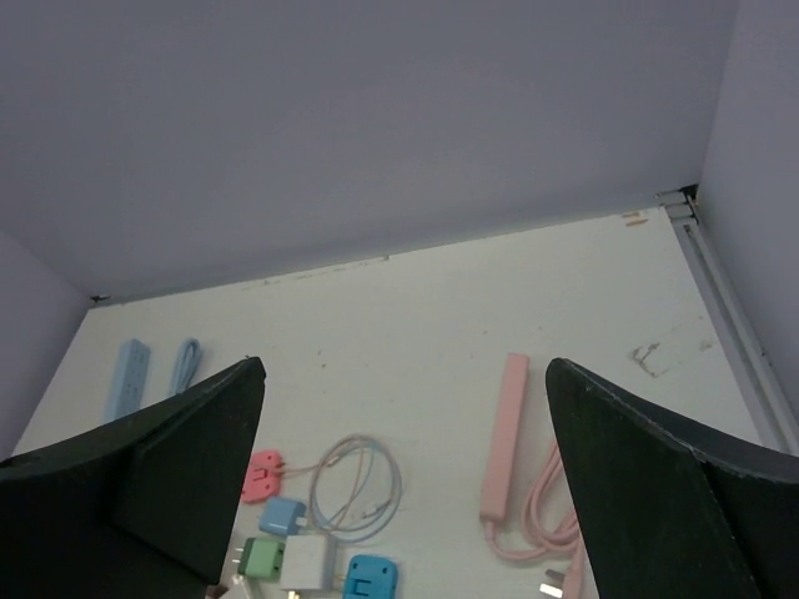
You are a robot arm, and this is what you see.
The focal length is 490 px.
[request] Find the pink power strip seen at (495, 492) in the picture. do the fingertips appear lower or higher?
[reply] Higher.
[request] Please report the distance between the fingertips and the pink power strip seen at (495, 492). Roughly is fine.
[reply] Roughly 0.43 meters.
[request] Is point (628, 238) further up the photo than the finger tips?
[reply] Yes.
